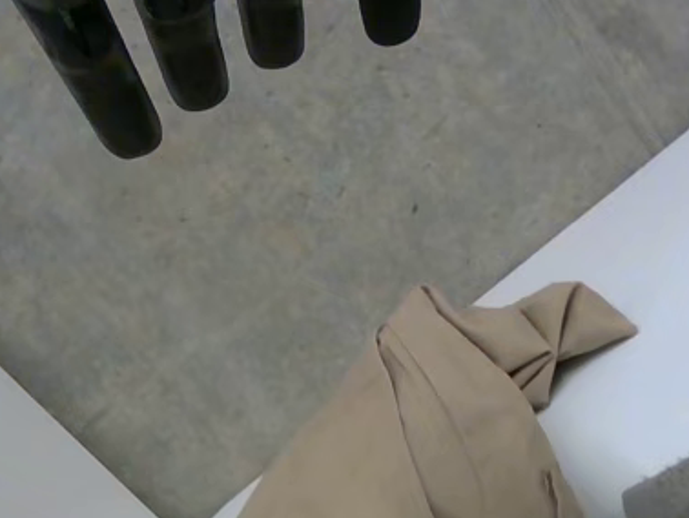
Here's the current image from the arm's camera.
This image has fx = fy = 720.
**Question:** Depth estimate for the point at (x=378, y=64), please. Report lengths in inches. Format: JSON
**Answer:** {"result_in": 24.0}

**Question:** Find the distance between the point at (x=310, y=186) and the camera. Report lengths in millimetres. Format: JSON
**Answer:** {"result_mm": 623}

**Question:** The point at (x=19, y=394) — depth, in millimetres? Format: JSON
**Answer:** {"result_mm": 613}

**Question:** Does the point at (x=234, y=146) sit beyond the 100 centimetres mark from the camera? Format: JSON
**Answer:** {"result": false}

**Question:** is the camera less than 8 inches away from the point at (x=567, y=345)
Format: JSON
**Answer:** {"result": false}

